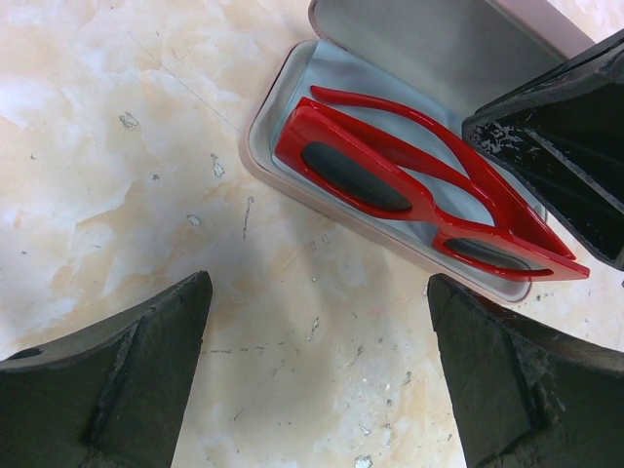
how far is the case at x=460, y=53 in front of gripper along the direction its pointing About 65 mm
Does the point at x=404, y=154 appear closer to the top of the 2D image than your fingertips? Yes
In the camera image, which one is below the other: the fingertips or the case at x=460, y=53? The fingertips
